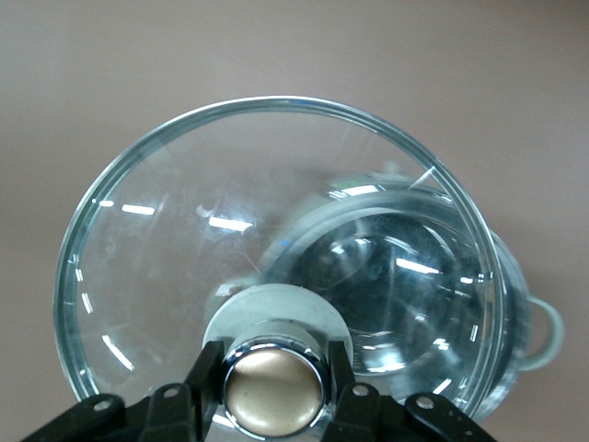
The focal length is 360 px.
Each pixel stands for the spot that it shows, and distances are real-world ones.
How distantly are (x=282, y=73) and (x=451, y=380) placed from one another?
13.07 inches

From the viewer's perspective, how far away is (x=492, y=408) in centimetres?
20.8

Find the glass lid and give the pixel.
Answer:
(185, 240)

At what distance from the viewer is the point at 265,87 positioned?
1.282ft

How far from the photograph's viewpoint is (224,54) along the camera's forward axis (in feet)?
1.27

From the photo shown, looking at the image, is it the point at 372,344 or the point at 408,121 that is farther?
the point at 408,121

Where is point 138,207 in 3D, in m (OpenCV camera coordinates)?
(-0.092, -0.010, 0.205)

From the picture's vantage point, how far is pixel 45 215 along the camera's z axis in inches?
16.65

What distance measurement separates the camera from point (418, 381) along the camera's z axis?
202 millimetres

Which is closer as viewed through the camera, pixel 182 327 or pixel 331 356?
pixel 331 356

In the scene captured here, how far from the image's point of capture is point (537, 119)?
38.7 centimetres

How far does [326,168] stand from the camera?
1.233 feet

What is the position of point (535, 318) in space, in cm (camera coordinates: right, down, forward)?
(28.1, 11.0, 41.8)

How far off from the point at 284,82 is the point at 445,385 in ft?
1.07

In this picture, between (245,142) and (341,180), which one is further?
(245,142)

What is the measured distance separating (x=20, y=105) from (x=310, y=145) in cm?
33.5

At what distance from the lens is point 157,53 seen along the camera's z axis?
38.9 cm

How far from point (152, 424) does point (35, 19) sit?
1.558 feet
